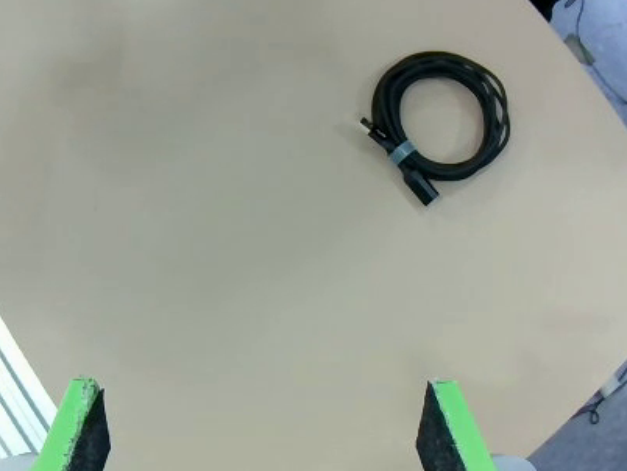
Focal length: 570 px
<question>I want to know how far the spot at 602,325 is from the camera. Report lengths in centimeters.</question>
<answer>Looks like 48.8 centimeters.</answer>
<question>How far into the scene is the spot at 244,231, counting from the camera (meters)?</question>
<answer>It's about 0.464 meters away.</answer>
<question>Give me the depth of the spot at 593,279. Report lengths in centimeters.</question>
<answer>About 49.3 centimeters.</answer>
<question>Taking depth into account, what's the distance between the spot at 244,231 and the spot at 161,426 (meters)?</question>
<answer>The distance is about 0.176 meters.</answer>
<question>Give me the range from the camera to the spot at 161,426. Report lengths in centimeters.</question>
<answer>Its depth is about 43.1 centimeters.</answer>
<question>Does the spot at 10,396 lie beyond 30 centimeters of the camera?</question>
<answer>Yes</answer>
